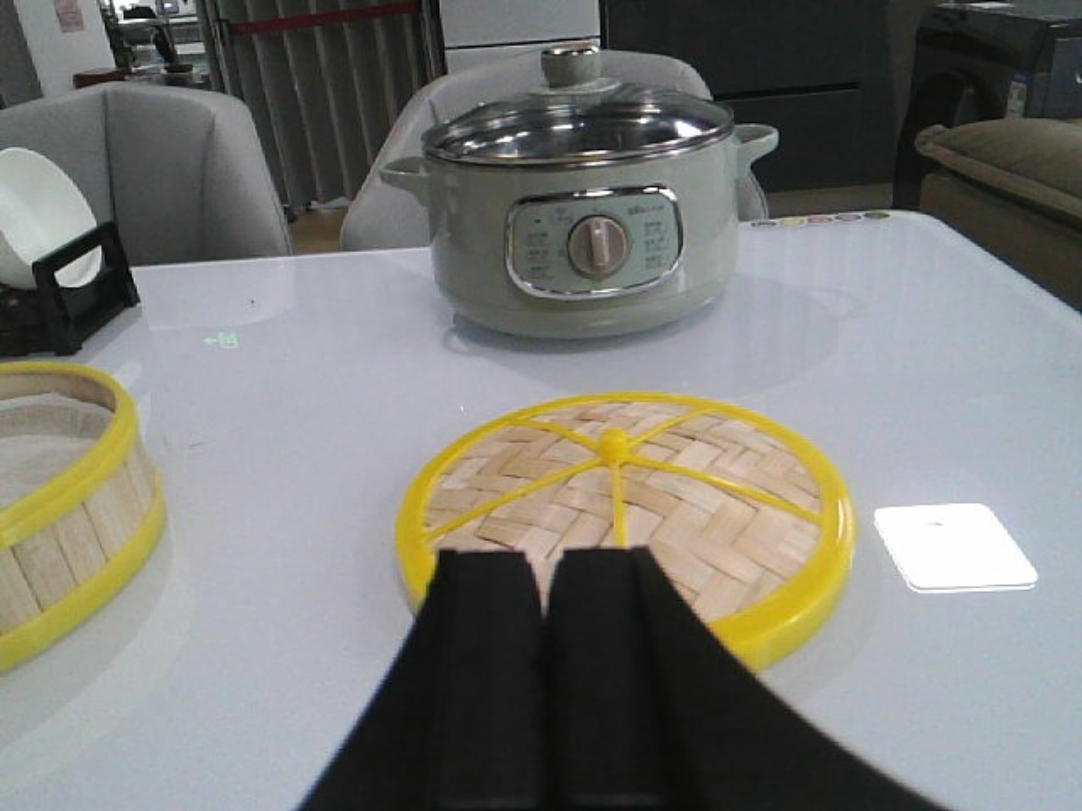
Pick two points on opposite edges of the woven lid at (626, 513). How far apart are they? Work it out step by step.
True span ≈ 21.4 cm
Edge pixels: (422, 473), (851, 557)
Apparent span = √((851 − 422)² + (557 − 473)²) = 437 px
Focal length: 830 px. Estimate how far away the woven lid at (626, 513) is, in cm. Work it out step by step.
Distance from the camera = focal length × true span / apparent span = 830 × 21.4 / 437 = 40.6 cm
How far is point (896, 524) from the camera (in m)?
0.41
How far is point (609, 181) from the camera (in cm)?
54.7
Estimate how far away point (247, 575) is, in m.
0.41
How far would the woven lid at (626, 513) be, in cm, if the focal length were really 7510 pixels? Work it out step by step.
Distance from the camera = focal length × true span / apparent span = 7510 × 21.4 / 437 = 367.8 cm
